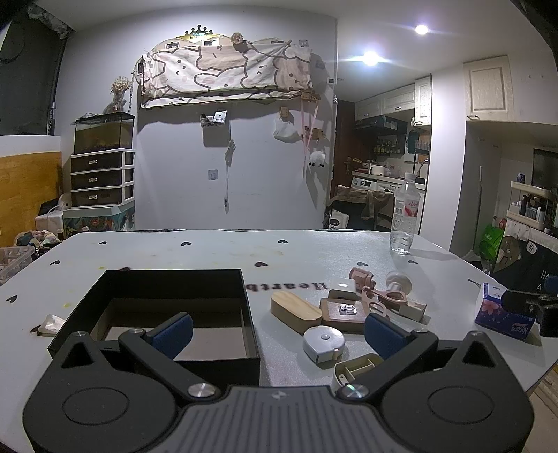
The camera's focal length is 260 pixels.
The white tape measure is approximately 2 inches in width.
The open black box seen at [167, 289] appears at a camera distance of 12 inches.
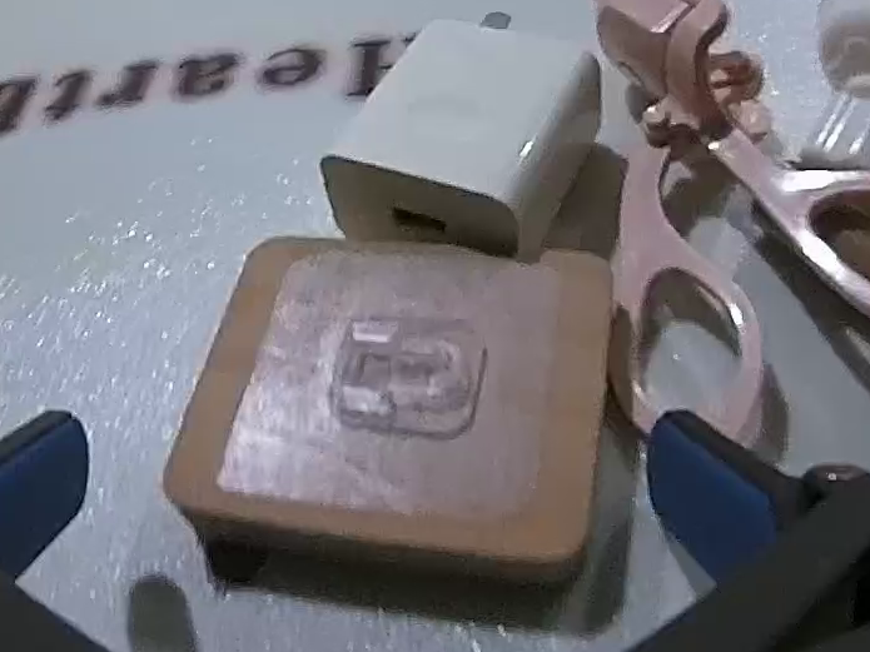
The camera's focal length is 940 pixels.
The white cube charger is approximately 2 inches in width.
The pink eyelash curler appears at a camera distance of 7 inches.
